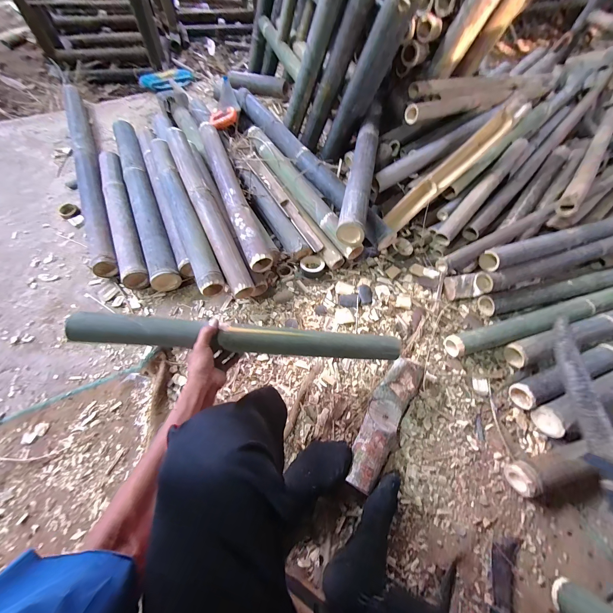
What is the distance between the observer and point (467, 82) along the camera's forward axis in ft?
3.553

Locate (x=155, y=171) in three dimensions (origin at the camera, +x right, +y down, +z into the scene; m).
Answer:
(-0.516, -0.464, 0.934)

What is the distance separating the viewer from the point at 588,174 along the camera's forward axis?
0.890 meters

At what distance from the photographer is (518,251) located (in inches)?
30.13

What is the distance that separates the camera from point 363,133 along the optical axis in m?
0.961

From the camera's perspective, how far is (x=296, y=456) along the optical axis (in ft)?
2.081

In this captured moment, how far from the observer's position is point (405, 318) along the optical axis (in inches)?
31.51

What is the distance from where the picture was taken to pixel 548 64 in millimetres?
1437

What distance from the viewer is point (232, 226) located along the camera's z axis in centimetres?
81.1

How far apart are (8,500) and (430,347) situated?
102.7 cm

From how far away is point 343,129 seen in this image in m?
1.031

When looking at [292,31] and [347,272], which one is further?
[292,31]

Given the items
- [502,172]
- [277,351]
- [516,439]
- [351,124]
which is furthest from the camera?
[351,124]

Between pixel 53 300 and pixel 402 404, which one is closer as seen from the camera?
pixel 402 404

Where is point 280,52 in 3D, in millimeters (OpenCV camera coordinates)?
(-104, -1038, 1112)

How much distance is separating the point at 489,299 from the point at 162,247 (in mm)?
978

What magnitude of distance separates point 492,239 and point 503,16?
0.807m

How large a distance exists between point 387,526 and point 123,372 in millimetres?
695

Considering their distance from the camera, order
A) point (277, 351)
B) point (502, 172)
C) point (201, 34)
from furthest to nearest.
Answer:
point (201, 34) → point (502, 172) → point (277, 351)

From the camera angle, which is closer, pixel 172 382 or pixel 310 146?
pixel 172 382

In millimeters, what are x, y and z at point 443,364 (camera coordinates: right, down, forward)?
(382, 160, 757)

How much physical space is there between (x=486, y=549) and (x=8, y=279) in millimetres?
1370

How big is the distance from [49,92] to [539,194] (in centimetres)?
249.2
